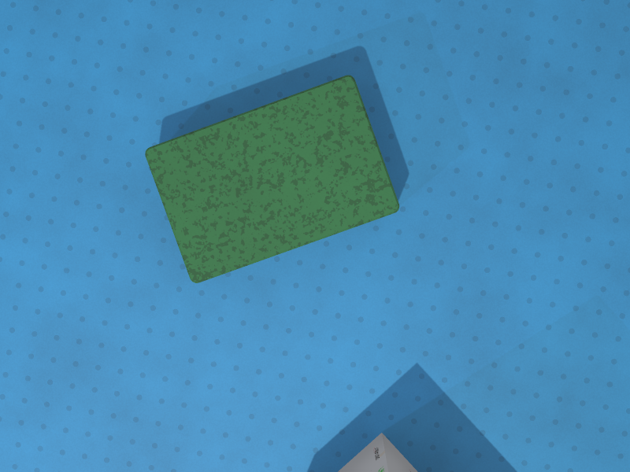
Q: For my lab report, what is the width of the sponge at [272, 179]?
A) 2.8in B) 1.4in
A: A)
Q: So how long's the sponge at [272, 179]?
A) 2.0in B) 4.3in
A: B)
